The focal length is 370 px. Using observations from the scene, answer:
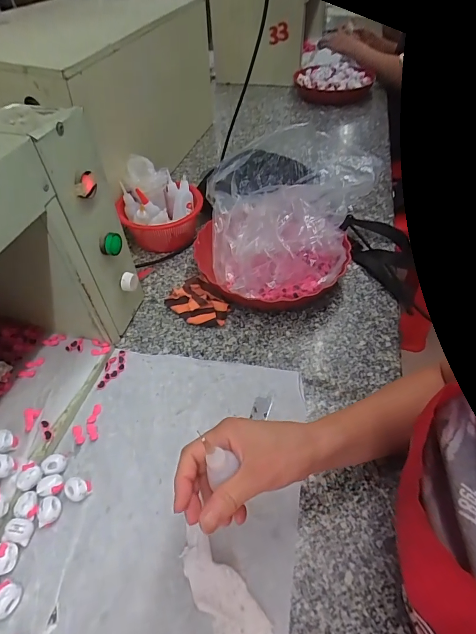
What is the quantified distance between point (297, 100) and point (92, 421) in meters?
1.124

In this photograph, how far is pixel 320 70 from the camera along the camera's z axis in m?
1.175

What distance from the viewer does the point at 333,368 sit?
19.59 inches

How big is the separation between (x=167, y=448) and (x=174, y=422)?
0.109 ft

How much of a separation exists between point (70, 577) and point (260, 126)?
1072mm

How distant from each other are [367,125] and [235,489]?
41.98 inches

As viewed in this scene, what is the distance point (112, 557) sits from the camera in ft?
1.167

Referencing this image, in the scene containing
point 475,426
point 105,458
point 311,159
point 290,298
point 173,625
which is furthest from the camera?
point 311,159

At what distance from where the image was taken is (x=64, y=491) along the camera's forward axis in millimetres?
390

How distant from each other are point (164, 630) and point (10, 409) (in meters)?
0.294

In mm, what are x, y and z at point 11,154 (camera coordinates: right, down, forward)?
(-191, -137, 312)

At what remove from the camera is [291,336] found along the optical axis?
0.537 meters

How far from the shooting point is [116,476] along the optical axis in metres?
0.408

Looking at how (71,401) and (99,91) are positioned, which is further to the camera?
(99,91)

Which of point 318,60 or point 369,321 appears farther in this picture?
point 318,60

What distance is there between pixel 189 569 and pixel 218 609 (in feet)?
0.130

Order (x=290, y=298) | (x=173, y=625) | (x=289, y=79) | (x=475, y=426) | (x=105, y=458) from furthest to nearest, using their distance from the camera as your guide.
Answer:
(x=289, y=79) → (x=290, y=298) → (x=105, y=458) → (x=173, y=625) → (x=475, y=426)

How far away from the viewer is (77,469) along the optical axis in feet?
1.372

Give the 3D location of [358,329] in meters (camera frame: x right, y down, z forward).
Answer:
(0.176, 0.018, 0.540)

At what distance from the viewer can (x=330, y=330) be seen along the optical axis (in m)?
0.541

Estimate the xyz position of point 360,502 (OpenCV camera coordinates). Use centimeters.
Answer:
(12.8, 19.4, 38.6)

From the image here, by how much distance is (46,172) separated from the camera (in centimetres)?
35.2
